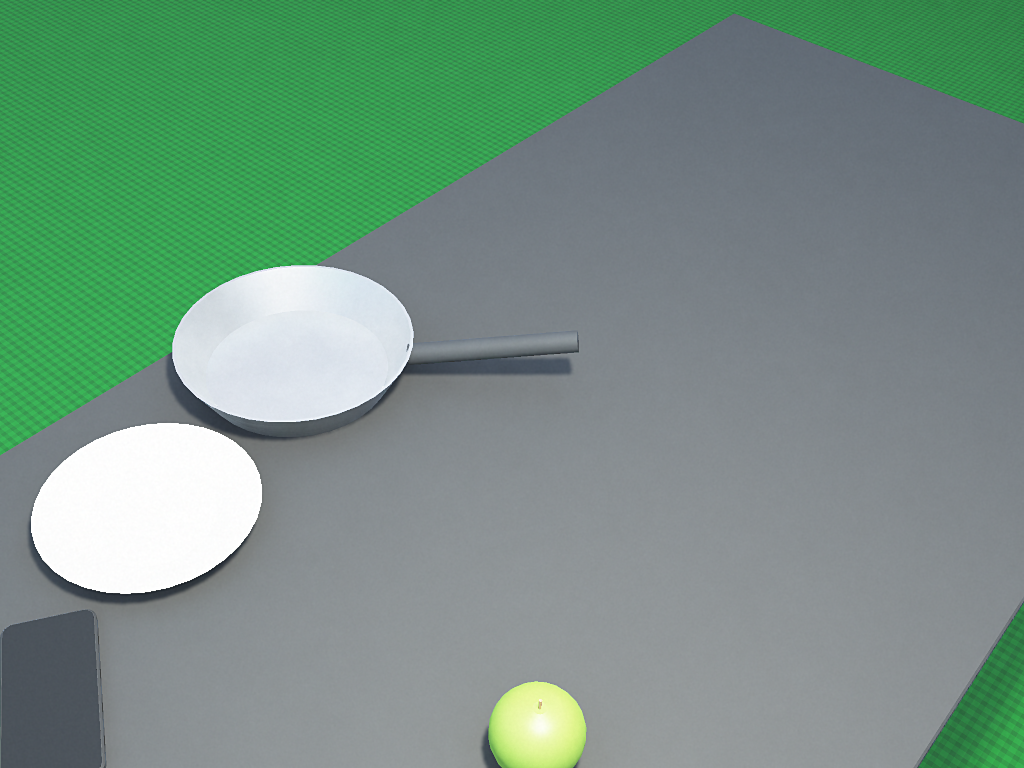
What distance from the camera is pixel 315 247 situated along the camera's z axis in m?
2.783

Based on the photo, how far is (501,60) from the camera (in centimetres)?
349.2

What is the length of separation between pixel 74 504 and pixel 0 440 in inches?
54.25

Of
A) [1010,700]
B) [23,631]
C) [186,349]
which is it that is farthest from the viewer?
[1010,700]

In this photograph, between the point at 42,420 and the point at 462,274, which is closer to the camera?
the point at 462,274

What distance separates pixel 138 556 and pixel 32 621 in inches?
3.96

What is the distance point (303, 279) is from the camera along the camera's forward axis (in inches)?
49.73

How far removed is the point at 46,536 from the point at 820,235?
934 millimetres

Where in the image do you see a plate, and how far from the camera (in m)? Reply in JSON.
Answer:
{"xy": [146, 508], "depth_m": 1.059}

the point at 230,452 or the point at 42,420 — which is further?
the point at 42,420

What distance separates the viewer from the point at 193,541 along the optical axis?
103.4cm

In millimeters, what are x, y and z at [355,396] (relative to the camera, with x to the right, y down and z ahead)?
(-158, 13, 1176)

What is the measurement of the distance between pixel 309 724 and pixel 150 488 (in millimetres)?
294

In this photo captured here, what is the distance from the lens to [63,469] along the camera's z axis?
3.495ft

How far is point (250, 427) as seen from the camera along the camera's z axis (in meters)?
1.122

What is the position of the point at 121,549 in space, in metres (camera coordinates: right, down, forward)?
(-0.343, 0.145, 1.024)

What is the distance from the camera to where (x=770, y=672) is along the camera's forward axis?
964mm

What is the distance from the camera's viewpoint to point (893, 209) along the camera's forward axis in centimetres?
146.7
